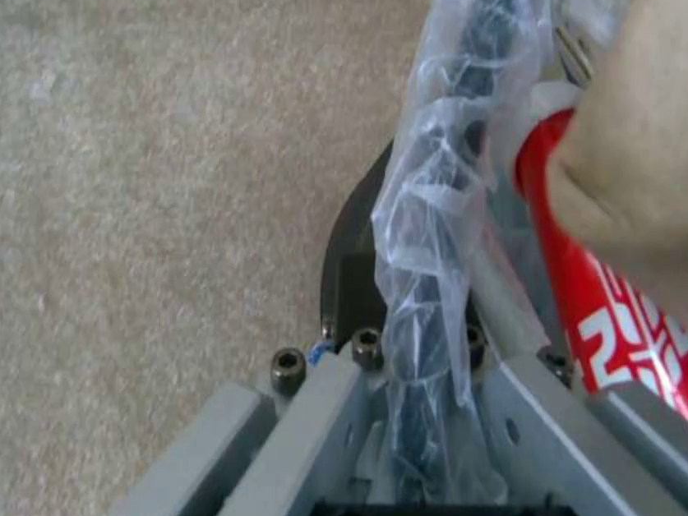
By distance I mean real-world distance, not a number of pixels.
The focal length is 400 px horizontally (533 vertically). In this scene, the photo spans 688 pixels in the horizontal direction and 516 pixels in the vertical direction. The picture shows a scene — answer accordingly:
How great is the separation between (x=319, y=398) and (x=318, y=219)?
0.327 metres

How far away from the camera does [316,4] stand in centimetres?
44.7

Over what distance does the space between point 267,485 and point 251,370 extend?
0.313m

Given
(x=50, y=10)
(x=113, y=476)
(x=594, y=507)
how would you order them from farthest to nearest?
(x=50, y=10), (x=113, y=476), (x=594, y=507)

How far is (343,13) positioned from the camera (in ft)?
1.486

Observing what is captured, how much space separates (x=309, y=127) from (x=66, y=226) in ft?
0.764

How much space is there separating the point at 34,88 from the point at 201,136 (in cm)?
14.9

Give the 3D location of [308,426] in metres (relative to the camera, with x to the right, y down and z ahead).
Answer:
(-0.007, 0.024, 0.078)

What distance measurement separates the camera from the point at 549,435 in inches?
2.99

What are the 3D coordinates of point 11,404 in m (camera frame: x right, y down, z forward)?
(-0.266, 0.088, 0.326)

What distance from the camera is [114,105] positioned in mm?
381

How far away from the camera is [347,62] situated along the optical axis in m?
0.444

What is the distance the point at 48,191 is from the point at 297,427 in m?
0.383

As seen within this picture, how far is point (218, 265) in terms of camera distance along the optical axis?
37.8cm

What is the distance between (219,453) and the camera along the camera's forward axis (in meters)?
0.074

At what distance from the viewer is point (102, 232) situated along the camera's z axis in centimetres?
36.1

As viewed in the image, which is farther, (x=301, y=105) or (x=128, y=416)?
(x=301, y=105)

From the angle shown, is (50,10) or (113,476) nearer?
(113,476)

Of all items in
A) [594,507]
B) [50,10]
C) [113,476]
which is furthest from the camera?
[50,10]

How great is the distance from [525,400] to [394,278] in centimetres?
3.8

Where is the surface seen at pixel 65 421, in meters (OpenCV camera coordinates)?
(-0.227, 0.100, 0.332)

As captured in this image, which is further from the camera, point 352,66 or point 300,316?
point 352,66

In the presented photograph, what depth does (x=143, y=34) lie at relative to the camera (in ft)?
1.305
